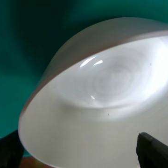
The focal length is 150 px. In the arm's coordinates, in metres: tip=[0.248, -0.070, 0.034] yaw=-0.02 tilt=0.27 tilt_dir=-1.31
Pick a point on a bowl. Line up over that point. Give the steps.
Bowl: pixel (118, 88)
Where the gripper would land: (77, 103)
Gap right in the image: about 0.032 m
Gap up in the image: about 0.012 m
Image right, in the arm's axes = (cos(yaw), sin(yaw)) = (cos(-0.02), sin(-0.02)) = (1.000, -0.020)
Image up, in the arm's axes = (-sin(yaw), cos(yaw)) = (0.020, 1.000)
Move = gap right * image right + gap up * image up = 0.032 * (1.000, -0.020) + 0.012 * (0.020, 1.000) = (0.032, 0.011) m
Goal = tip + move = (0.248, -0.070) + (0.032, 0.011) = (0.280, -0.059) m
Distance to move = sqrt(0.032^2 + 0.011^2) = 0.034 m
Lined up before moving (within 0.02 m)? 0.034 >= 0.02, so no
